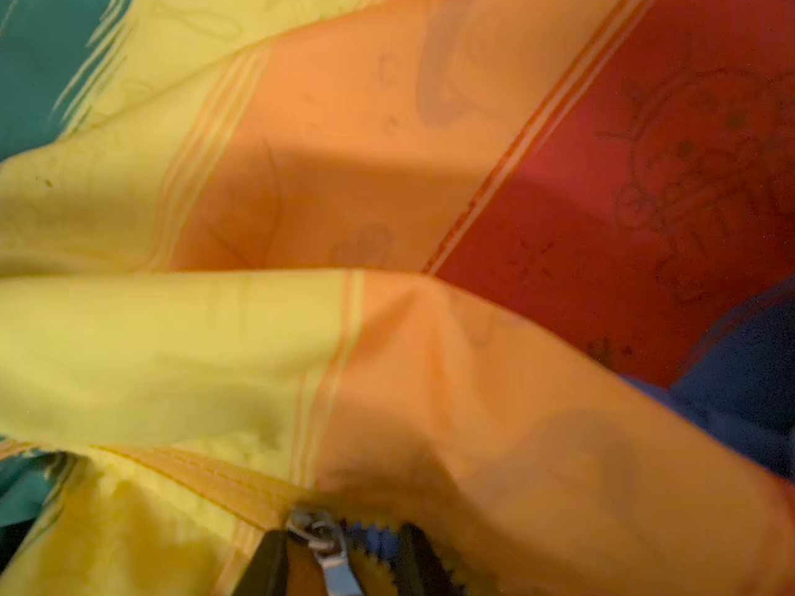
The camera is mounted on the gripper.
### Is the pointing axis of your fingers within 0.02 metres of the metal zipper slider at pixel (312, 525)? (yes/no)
Yes

